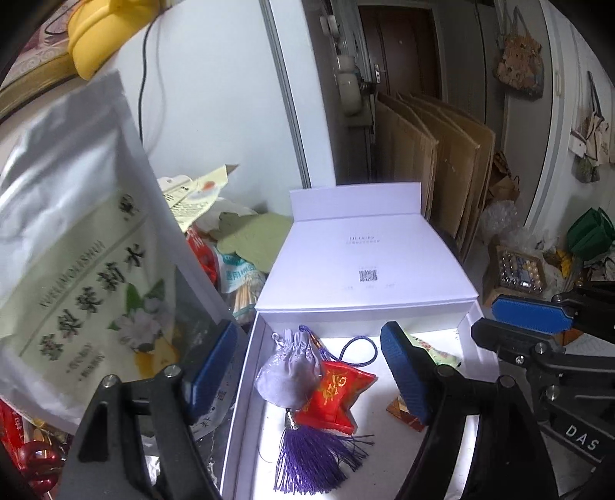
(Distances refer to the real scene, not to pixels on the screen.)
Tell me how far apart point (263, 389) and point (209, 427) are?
0.270 feet

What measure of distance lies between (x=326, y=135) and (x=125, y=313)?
0.327m

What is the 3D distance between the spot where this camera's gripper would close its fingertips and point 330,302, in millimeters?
91

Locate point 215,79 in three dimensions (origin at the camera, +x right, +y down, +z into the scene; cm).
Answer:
(-13.9, -27.6, 26.2)

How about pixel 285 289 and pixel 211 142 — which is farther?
pixel 211 142

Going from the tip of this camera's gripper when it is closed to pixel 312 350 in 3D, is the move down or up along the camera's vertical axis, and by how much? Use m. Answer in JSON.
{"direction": "down", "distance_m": 0.051}

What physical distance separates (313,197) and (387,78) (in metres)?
3.011

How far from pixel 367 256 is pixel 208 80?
354 mm

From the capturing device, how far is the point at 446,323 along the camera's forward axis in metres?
0.212

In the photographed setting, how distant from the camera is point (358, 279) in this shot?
0.241 metres

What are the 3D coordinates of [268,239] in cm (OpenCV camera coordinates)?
(-5.6, -3.1, 34.9)

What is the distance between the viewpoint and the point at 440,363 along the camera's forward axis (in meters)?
0.193

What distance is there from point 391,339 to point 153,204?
0.156m

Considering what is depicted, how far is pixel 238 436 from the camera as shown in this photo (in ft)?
0.487

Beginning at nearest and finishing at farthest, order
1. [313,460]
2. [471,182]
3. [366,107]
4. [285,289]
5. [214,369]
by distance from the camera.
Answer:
1. [214,369]
2. [313,460]
3. [285,289]
4. [471,182]
5. [366,107]

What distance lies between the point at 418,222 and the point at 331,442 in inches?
12.80

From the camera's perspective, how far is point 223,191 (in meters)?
0.418

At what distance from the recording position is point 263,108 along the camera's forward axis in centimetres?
29.5

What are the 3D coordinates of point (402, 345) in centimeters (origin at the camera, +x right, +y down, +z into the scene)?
(4.1, 3.6, 9.0)

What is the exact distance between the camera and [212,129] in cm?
32.8

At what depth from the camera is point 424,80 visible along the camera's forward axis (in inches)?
81.18

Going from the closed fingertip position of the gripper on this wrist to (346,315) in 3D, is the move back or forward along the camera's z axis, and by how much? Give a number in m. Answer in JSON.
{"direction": "forward", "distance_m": 0.084}

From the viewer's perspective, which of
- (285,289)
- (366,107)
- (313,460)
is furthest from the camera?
(366,107)

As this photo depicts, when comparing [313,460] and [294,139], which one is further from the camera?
[294,139]

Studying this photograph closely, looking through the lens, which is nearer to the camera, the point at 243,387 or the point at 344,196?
the point at 243,387

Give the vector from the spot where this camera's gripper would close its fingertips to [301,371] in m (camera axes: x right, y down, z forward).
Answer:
(-0.004, 0.065, 0.064)

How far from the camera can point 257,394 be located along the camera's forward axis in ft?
0.638
